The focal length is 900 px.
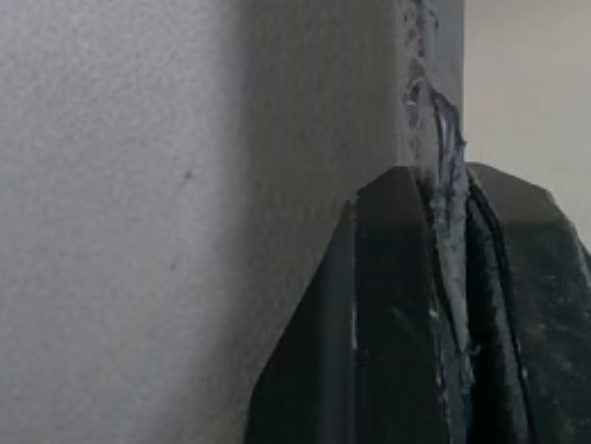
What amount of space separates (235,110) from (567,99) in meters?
0.042

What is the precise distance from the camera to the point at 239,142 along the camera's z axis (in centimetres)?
11.1

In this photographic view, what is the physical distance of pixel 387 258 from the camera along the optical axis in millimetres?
74

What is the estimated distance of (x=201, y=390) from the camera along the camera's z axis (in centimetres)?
10.8

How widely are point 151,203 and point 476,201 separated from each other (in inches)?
1.79

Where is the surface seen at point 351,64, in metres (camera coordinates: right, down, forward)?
(0.007, -0.020, 0.110)

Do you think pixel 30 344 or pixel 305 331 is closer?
pixel 305 331

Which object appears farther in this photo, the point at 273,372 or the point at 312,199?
the point at 312,199

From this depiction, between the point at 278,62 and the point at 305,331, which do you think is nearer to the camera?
the point at 305,331

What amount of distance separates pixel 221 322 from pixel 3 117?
38mm

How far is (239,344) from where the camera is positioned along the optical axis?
108 mm

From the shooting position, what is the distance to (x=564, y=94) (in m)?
0.111

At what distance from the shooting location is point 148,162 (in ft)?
0.368

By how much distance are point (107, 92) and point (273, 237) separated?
0.028m

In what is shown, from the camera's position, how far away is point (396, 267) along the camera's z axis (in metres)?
0.073

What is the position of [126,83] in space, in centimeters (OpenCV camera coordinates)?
(-2.1, -1.8, 11.4)

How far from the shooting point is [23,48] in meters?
0.115

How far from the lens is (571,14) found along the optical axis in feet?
0.365

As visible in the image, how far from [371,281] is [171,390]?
4.4 cm

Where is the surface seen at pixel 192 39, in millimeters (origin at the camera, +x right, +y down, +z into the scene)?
(-13, -23, 113)

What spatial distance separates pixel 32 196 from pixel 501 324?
0.066m
